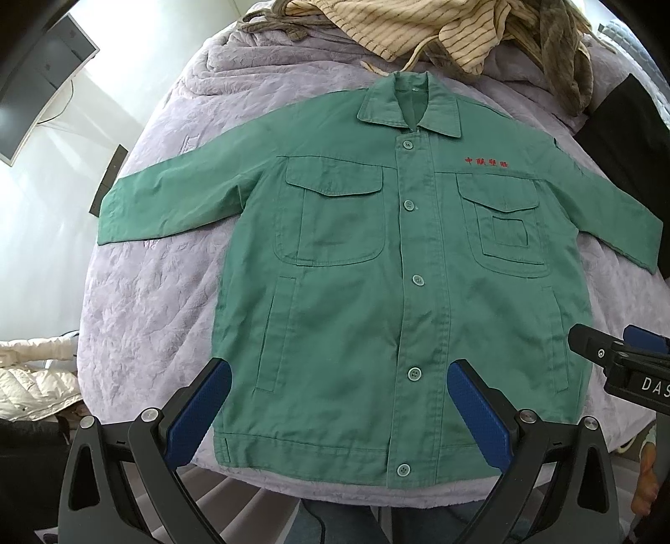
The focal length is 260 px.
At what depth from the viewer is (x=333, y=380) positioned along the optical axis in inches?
10.68

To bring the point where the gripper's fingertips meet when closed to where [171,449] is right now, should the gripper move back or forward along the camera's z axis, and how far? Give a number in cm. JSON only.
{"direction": "back", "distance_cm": 7.2}

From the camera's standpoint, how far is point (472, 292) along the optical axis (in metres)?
0.283

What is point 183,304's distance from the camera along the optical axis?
1.095ft

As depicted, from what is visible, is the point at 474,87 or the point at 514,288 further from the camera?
the point at 474,87

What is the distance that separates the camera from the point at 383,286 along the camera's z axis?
0.292 metres

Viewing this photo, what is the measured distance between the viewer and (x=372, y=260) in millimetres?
306

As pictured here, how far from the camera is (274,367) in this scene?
11.12 inches

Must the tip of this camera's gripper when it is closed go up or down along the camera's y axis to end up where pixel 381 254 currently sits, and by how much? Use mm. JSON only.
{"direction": "up", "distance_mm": 71}

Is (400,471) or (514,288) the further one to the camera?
(514,288)

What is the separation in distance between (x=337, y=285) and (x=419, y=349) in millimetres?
120

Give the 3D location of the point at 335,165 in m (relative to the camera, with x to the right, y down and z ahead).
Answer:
(0.003, -0.171, 0.343)

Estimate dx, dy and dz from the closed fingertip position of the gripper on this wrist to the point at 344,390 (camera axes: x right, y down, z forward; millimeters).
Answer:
(12, 82, 135)

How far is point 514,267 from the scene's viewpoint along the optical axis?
284 millimetres

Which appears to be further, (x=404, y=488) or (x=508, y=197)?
(x=508, y=197)

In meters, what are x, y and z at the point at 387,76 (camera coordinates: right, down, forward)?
(0.105, -0.403, 0.370)

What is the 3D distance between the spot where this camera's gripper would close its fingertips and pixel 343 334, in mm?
156

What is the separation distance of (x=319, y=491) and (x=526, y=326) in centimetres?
33.3

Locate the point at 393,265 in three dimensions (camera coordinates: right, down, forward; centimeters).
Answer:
(7.2, -2.3, 30.1)

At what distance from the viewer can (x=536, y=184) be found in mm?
295

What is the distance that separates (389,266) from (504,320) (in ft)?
0.535

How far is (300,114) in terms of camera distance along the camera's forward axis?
0.372 metres

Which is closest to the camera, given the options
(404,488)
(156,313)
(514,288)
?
(404,488)

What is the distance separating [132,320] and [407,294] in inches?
16.88

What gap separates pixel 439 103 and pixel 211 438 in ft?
2.137

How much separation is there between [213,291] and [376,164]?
0.298 m

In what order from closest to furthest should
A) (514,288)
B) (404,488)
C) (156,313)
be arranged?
1. (404,488)
2. (514,288)
3. (156,313)
